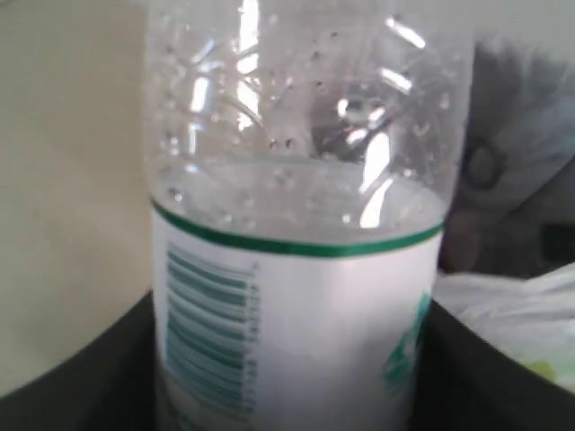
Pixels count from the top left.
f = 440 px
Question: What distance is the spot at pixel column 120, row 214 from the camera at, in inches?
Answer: About 21.2 in.

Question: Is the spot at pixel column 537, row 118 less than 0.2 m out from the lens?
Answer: nope

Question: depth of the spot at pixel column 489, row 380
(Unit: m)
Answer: About 0.075 m.

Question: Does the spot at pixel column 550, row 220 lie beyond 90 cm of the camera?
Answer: nope

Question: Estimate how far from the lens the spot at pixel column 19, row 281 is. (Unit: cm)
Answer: The depth is 48.0 cm.

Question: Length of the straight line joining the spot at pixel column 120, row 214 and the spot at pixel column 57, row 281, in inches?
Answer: It comes to 4.0 in.

